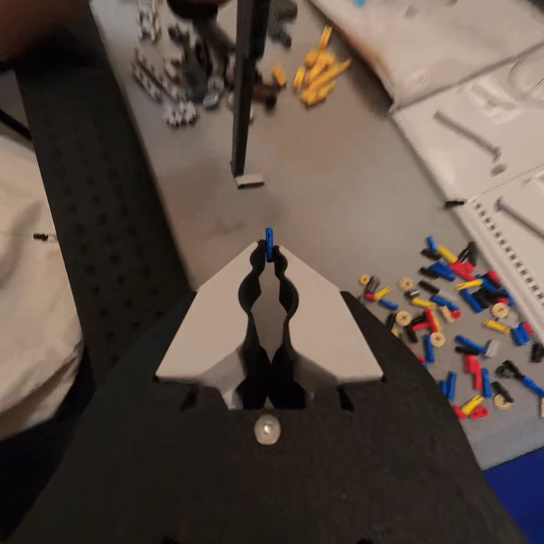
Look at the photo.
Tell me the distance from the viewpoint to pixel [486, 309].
21.1 cm
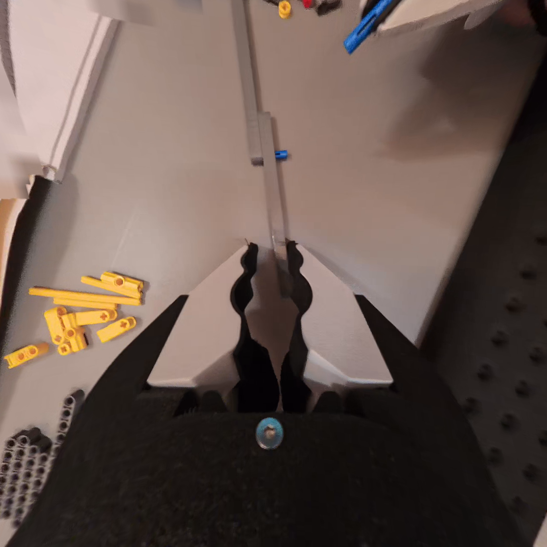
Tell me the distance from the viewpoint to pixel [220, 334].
7.8 cm
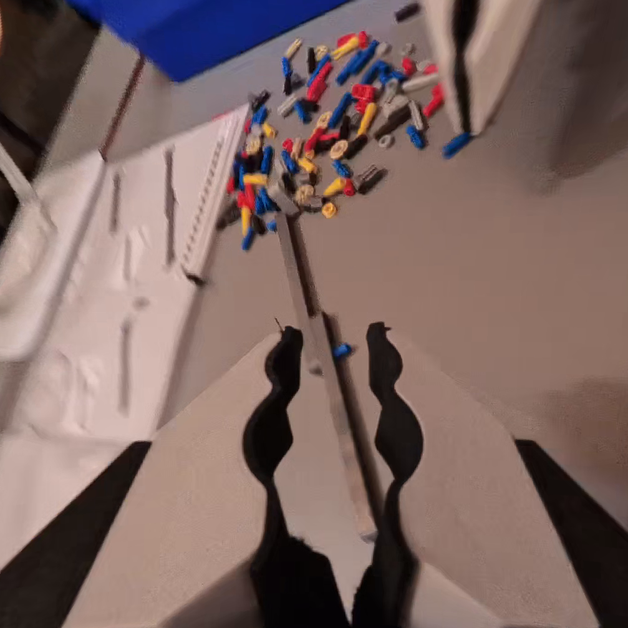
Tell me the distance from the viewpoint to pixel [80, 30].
361.8 cm
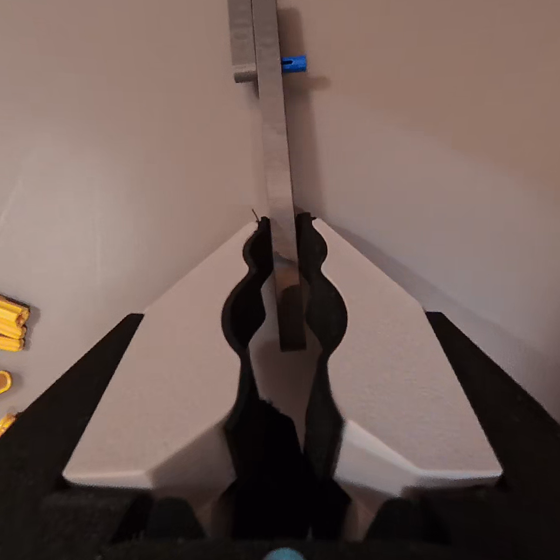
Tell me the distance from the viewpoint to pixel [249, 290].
10.5 cm
